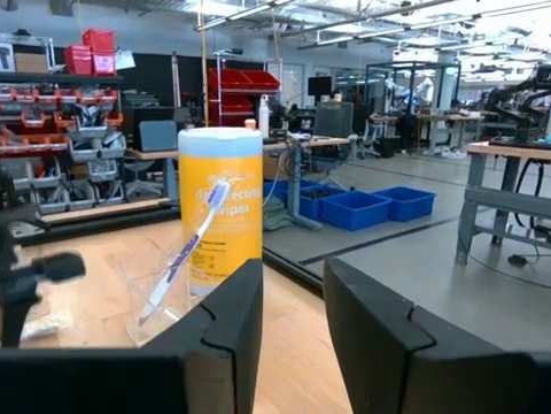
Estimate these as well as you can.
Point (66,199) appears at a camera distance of 203.2cm.
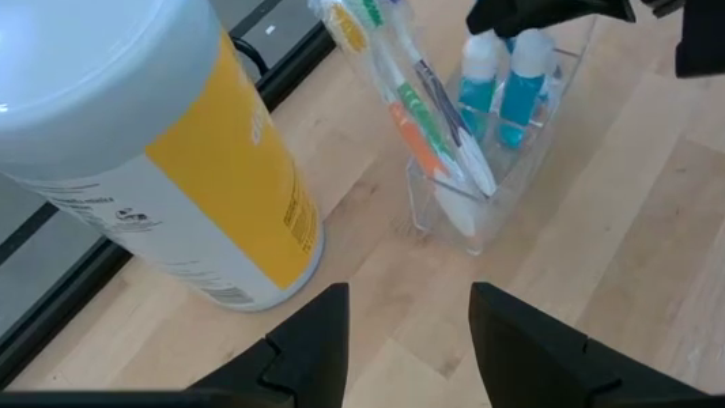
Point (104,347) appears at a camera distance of 31.9cm.
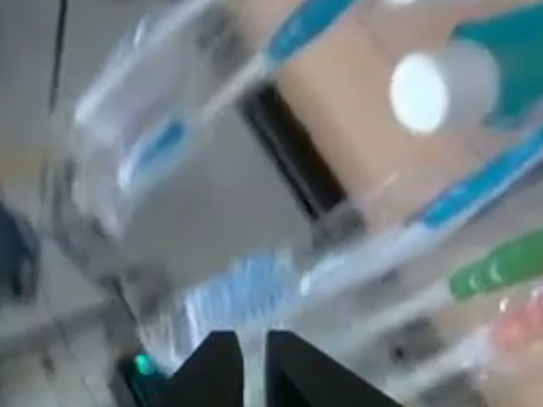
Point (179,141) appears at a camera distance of 22.2cm.
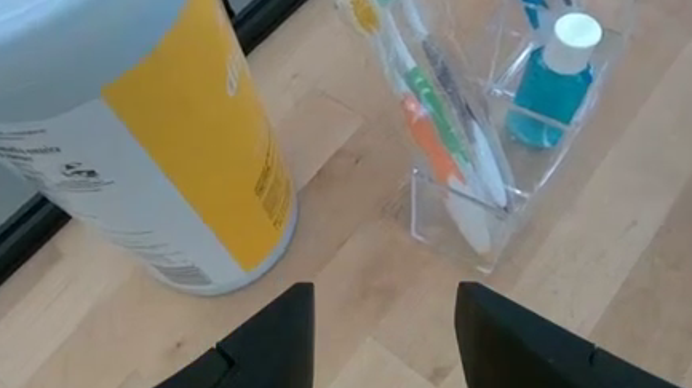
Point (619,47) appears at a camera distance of 36.1cm.
